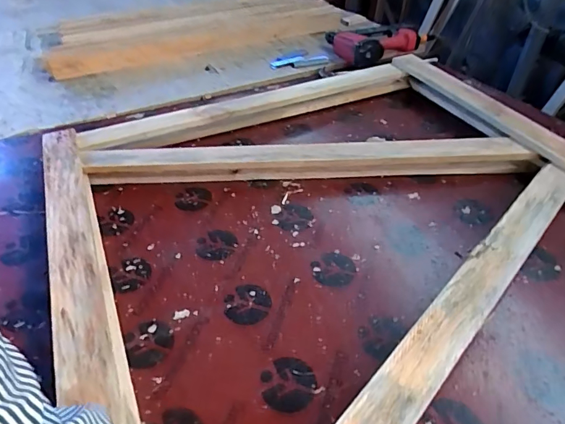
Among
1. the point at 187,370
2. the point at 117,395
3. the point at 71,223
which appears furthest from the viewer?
the point at 71,223

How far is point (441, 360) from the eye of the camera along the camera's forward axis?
0.488 meters

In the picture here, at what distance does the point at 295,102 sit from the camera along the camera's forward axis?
1014 mm

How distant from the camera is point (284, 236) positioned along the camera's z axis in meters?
0.714

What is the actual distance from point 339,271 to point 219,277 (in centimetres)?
18.8

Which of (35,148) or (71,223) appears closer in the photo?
(71,223)

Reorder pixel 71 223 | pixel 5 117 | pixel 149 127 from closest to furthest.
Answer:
1. pixel 71 223
2. pixel 149 127
3. pixel 5 117

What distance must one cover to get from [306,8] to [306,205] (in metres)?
0.975

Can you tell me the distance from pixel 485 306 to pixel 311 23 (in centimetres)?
122.5

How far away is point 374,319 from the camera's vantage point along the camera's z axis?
22.96 inches

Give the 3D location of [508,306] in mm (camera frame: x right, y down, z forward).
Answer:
(315, 132, 586)

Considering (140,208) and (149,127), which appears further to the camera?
(149,127)

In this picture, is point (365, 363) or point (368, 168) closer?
point (365, 363)

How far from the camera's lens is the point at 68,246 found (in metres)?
0.633

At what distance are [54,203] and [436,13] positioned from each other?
69.33 inches

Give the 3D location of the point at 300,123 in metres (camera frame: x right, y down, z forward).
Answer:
(0.043, -0.219, 1.035)

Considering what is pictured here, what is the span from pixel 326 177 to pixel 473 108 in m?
0.401

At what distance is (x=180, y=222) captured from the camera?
2.460 ft

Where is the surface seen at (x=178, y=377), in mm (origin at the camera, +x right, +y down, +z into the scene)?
(-131, 209, 531)

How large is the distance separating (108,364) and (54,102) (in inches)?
37.54

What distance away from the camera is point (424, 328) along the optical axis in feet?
1.714

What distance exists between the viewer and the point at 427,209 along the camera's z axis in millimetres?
751

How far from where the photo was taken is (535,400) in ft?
1.643
